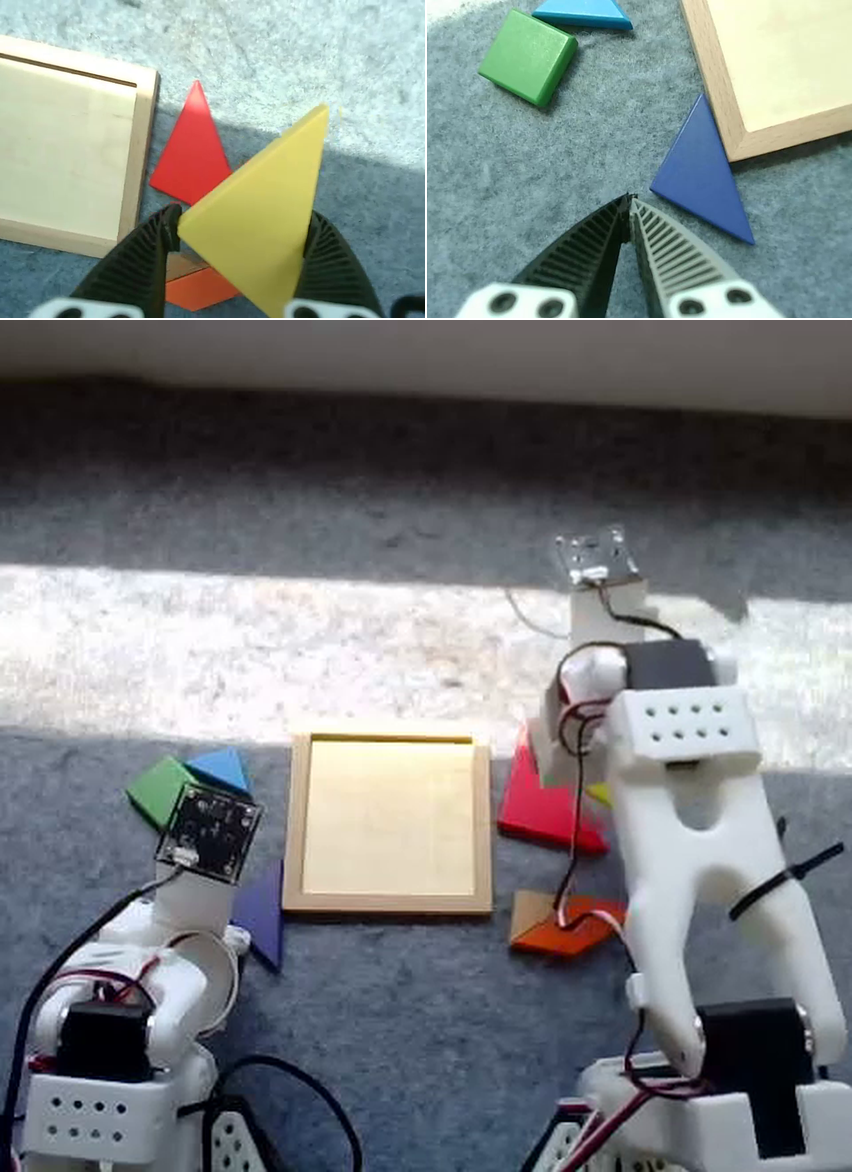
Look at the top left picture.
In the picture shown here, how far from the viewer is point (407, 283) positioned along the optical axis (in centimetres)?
19.9

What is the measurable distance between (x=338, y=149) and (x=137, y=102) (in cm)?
12.0

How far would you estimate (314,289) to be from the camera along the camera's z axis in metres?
0.082

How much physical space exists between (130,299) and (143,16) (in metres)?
0.145

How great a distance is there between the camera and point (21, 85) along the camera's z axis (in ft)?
0.559

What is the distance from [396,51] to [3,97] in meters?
0.225

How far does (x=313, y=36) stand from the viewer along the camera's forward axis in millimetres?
167

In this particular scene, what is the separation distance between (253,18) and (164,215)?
0.118m

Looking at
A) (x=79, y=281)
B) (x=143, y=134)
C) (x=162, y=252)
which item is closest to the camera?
(x=162, y=252)

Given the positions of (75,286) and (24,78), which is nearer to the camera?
(24,78)

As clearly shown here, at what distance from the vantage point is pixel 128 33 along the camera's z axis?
16.6cm

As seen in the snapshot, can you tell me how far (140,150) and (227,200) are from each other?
7.9 centimetres

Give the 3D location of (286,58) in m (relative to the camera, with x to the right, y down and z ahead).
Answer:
(0.037, -0.057, 0.169)

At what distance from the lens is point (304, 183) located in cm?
11.1

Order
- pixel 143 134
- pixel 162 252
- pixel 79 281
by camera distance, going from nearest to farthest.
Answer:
pixel 162 252
pixel 143 134
pixel 79 281

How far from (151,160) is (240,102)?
0.209 feet

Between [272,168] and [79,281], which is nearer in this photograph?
[272,168]

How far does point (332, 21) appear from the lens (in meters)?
0.165

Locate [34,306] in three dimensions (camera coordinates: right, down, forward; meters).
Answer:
(-0.128, 0.101, 0.203)

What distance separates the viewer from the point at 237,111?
0.577 feet

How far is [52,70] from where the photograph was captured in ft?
0.553

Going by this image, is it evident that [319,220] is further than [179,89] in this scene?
No

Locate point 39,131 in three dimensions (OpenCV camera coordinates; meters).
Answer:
(-0.106, -0.016, 0.176)
